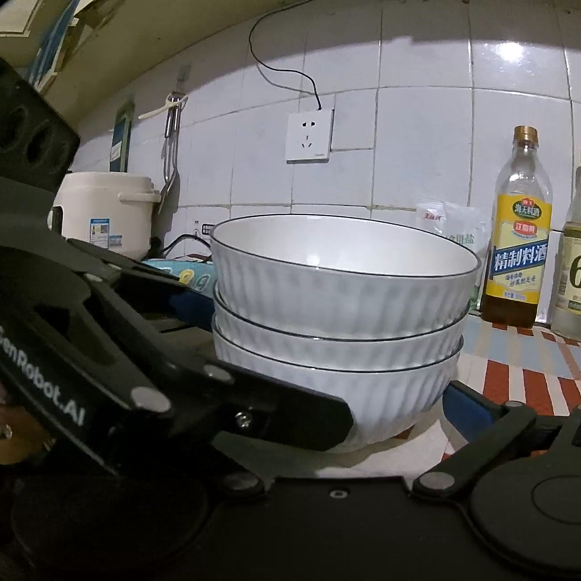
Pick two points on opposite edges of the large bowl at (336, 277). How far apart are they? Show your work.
Actual size ~ 8.8 cm
Opposite edges: (215, 268), (473, 287)
Apparent size = sqrt((473 - 215)**2 + (287 - 268)**2) = 259 px
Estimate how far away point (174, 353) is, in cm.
7.1
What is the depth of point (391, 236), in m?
0.181
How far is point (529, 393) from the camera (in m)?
0.211
